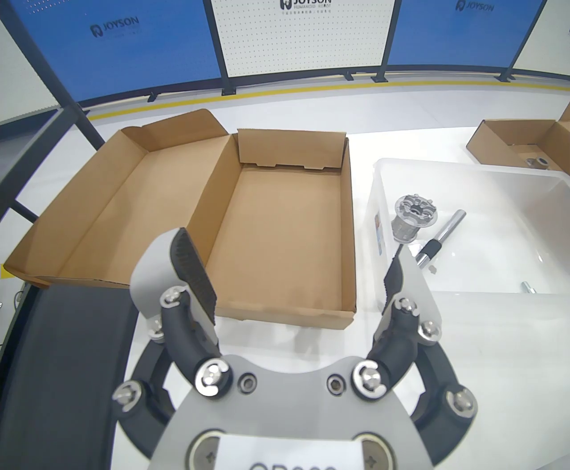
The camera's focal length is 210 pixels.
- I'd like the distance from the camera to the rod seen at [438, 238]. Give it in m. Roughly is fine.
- around 0.32m
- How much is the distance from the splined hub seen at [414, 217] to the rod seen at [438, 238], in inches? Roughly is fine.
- around 3in
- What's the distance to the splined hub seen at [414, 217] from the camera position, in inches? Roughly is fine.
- around 11in
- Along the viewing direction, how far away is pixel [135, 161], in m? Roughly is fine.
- around 0.43m
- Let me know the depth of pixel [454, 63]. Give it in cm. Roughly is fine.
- around 169cm
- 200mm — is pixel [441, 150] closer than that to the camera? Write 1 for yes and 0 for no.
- 0
